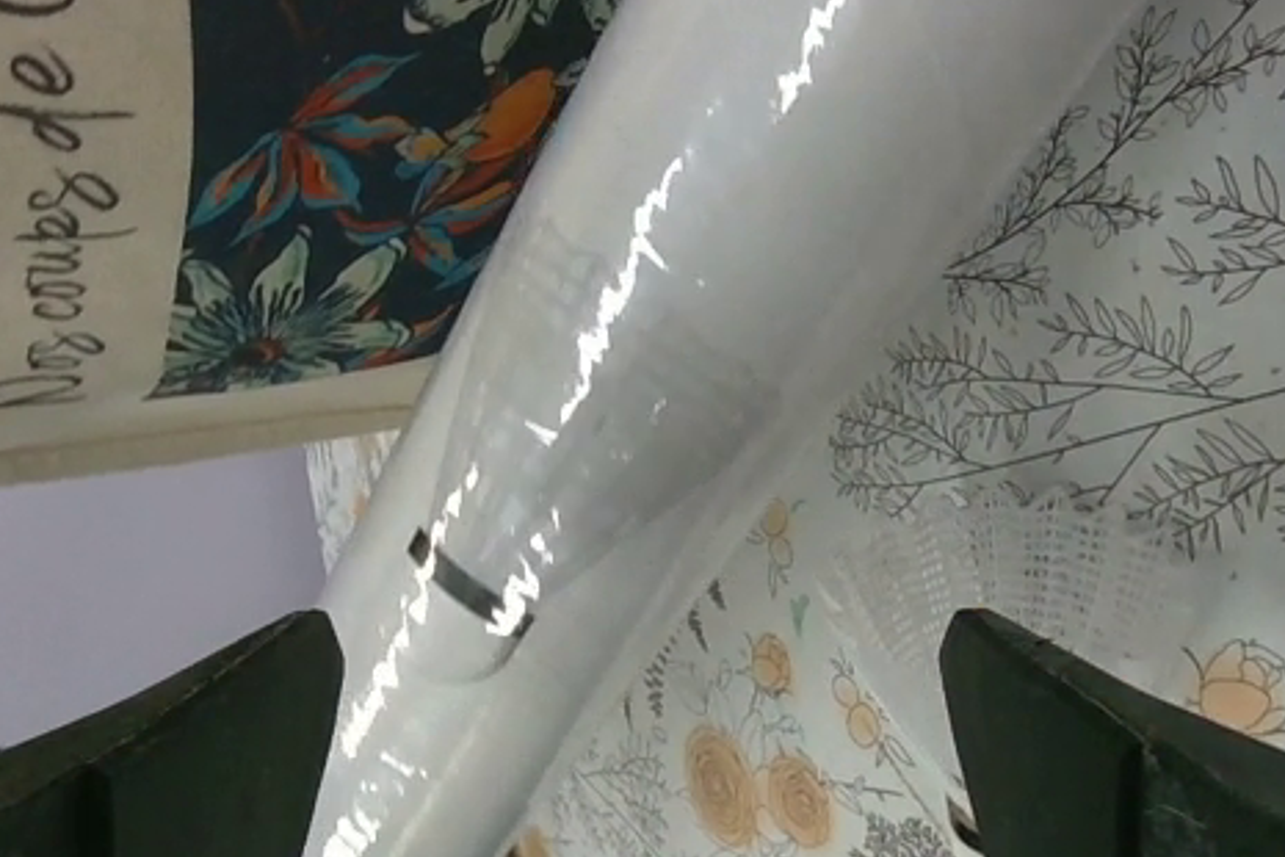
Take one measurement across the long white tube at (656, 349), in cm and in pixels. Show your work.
Actual span ≈ 6.1 cm
Endpoints: (502, 239), (794, 449)
Apparent span = √((794 − 502)² + (449 − 239)²) = 360 px
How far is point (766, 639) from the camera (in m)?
0.311
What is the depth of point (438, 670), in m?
0.203
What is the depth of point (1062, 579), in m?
0.220
